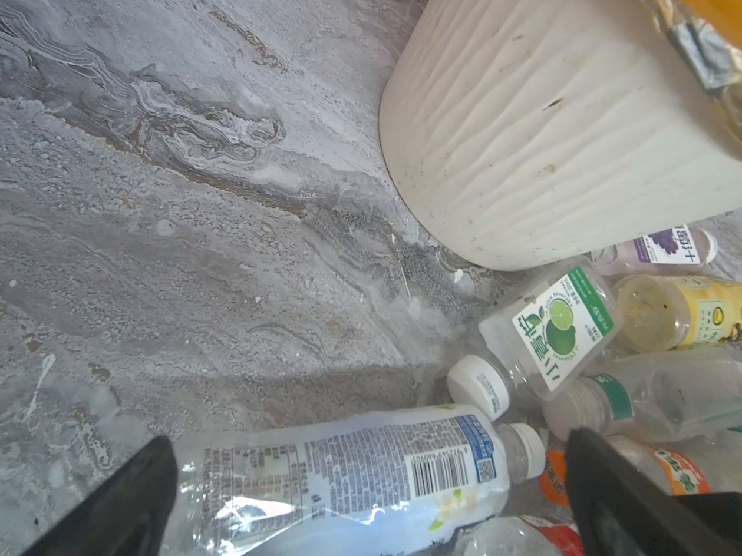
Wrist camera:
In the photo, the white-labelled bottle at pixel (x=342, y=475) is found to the left of the gripper.
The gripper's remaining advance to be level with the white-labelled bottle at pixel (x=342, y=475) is 56mm.
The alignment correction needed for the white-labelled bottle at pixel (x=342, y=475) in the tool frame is 12mm to the left and 92mm down.
